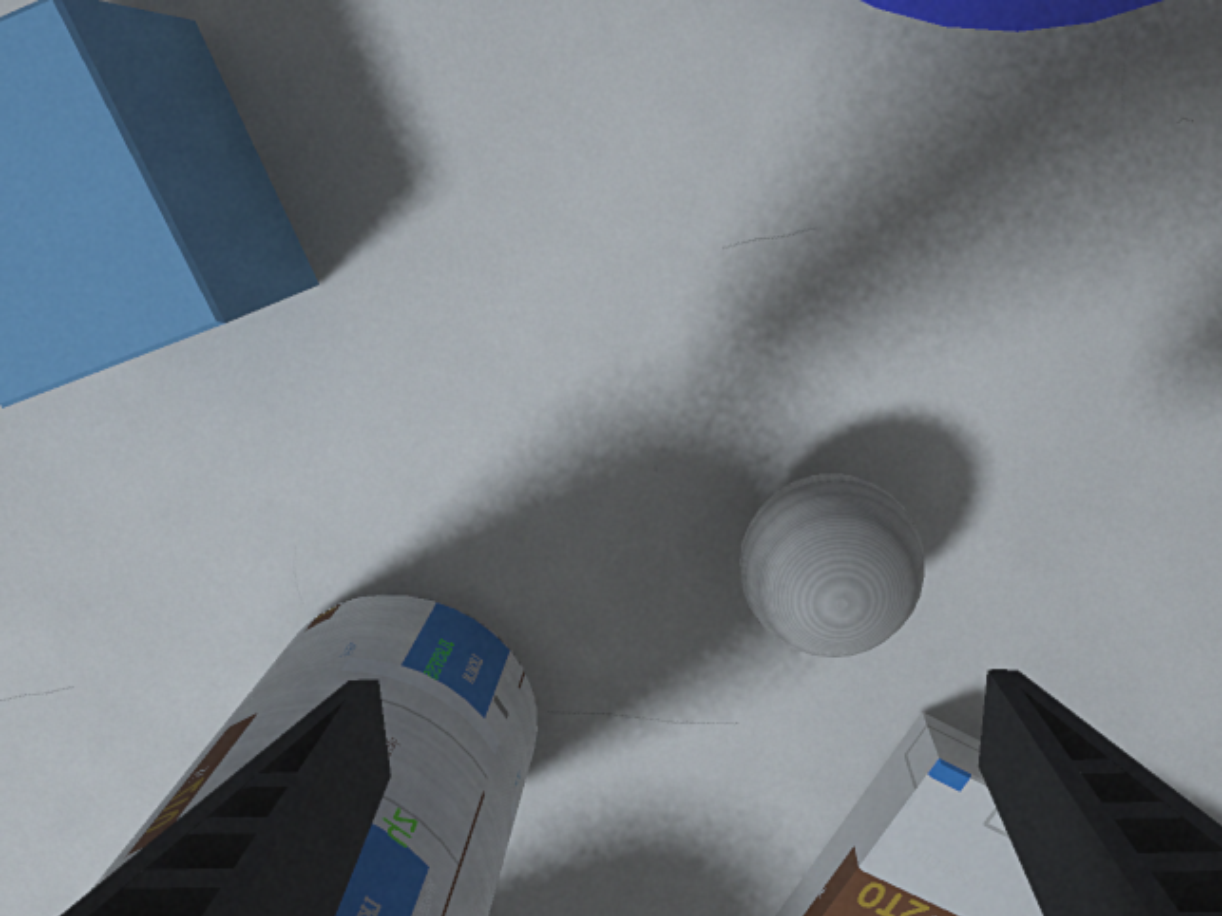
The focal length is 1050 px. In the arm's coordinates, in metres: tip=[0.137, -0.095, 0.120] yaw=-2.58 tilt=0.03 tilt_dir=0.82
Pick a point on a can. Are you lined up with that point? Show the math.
Can: at (426, 808)
Where the gripper would land: (691, 512)
Offset right in the image ~ -0.047 m
Offset up in the image ~ -0.030 m
Image right, in the arm's axes = (cos(yaw), sin(yaw)) = (cos(-2.58), sin(-2.58)) = (-0.846, -0.533)
Image up, in the arm's axes = (-sin(yaw), cos(yaw)) = (0.533, -0.846)
Move = offset right * image right + offset up * image up = -0.047 * (-0.846, -0.533) + (-0.030) * (0.533, -0.846) = (0.024, 0.050) m
Goal = tip + move = (0.137, -0.095) + (0.024, 0.050) = (0.161, -0.045) m
Distance to move = sqrt(0.024**2 + 0.050**2) = 0.055 m
Lined up (within 0.02 m)? 0.055 >= 0.02, so no
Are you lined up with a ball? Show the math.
Ball: at (831, 565)
Where the gripper would land: (691, 512)
Offset right in the image ~ 0.028 m
Offset up in the image ~ 0.003 m
Image right, in the arm's axes = (cos(yaw), sin(yaw)) = (cos(-2.58), sin(-2.58)) = (-0.846, -0.533)
Image up, in the arm's axes = (-sin(yaw), cos(yaw)) = (0.533, -0.846)
Move = offset right * image right + offset up * image up = 0.028 * (-0.846, -0.533) + 0.003 * (0.533, -0.846) = (-0.022, -0.017) m
Goal = tip + move = (0.137, -0.095) + (-0.022, -0.017) = (0.115, -0.112) m
Distance to move = sqrt((-0.022)**2 + (-0.017)**2) = 0.028 m
Lined up (within 0.02 m)? 0.028 >= 0.02, so no
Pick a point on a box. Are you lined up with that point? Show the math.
Box: at (916, 909)
Where the gripper would land: (691, 512)
Offset right in the image ~ 0.054 m
Offset up in the image ~ -0.096 m
Image right, in the arm's axes = (cos(yaw), sin(yaw)) = (cos(-2.58), sin(-2.58)) = (-0.846, -0.533)
Image up, in the arm's axes = (-sin(yaw), cos(yaw)) = (0.533, -0.846)
Move = offset right * image right + offset up * image up = 0.054 * (-0.846, -0.533) + (-0.096) * (0.533, -0.846) = (-0.097, 0.052) m
Goal = tip + move = (0.137, -0.095) + (-0.097, 0.052) = (0.040, -0.043) m
Distance to move = sqrt((-0.097)**2 + 0.052**2) = 0.110 m
Lined up (within 0.02 m)? 0.110 >= 0.02, so no
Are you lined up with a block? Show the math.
Block: at (124, 194)
Where the gripper would land: (691, 512)
Offset right in the image ~ -0.095 m
Offset up in the image ~ 0.075 m
Image right, in the arm's axes = (cos(yaw), sin(yaw)) = (cos(-2.58), sin(-2.58)) = (-0.846, -0.533)
Image up, in the arm's axes = (-sin(yaw), cos(yaw)) = (0.533, -0.846)
Move = offset right * image right + offset up * image up = -0.095 * (-0.846, -0.533) + 0.075 * (0.533, -0.846) = (0.120, -0.013) m
Goal = tip + move = (0.137, -0.095) + (0.120, -0.013) = (0.257, -0.108) m
Distance to move = sqrt(0.120**2 + (-0.013)**2) = 0.121 m
Lined up (within 0.02 m)? 0.121 >= 0.02, so no
